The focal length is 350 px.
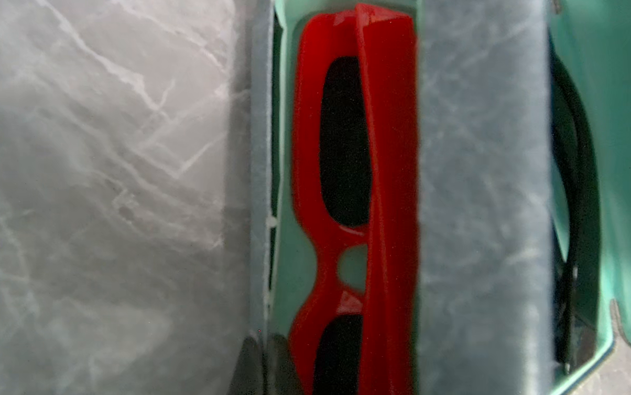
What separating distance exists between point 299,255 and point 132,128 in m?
0.058

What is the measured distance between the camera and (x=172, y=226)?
99mm

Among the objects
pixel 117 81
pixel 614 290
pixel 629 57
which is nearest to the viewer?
pixel 117 81

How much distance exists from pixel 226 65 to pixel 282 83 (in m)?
0.020

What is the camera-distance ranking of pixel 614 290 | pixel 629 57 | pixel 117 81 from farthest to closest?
pixel 614 290 → pixel 629 57 → pixel 117 81

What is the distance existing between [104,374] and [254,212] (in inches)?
2.19

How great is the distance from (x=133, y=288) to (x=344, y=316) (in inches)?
2.33

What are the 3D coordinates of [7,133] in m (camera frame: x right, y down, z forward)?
(-0.077, -0.015, 0.078)

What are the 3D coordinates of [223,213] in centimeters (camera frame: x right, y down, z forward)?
(-2.9, 0.4, 10.6)

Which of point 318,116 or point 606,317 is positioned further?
point 606,317

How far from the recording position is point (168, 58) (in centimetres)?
9.5

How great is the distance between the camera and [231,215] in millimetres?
107

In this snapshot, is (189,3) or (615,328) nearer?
(189,3)

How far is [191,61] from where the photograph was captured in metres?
0.099

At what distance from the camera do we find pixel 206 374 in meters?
0.106

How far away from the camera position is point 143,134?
0.093m

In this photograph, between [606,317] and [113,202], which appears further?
[606,317]

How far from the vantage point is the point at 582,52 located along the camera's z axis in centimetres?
14.8

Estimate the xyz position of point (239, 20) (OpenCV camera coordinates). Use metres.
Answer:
(-0.025, -0.053, 0.105)

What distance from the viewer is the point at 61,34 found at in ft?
0.268

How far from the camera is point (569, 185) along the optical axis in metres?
0.143

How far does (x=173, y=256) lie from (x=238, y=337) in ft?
0.101

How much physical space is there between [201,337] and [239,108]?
0.065m
